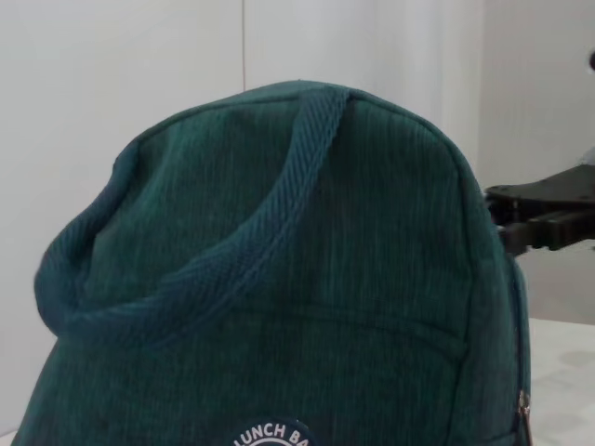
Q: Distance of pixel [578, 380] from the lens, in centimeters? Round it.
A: 51 cm
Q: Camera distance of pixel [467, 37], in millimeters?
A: 1340 mm
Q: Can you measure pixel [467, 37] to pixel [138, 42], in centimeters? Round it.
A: 105 cm
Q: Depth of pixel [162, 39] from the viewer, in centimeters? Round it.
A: 51 cm
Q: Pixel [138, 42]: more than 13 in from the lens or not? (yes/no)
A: yes
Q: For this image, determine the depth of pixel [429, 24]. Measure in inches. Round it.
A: 44 in
